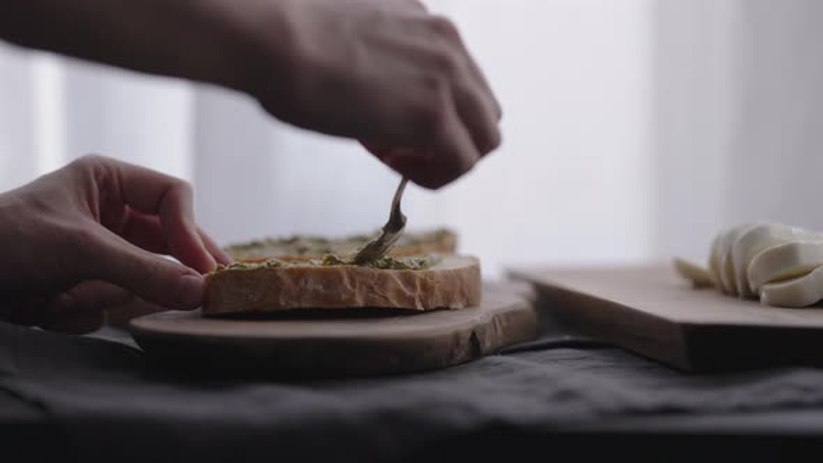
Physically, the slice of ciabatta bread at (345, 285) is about 14 cm in length.
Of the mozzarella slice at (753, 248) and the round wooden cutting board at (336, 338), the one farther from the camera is the mozzarella slice.
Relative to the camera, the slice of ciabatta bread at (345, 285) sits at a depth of 64 cm.
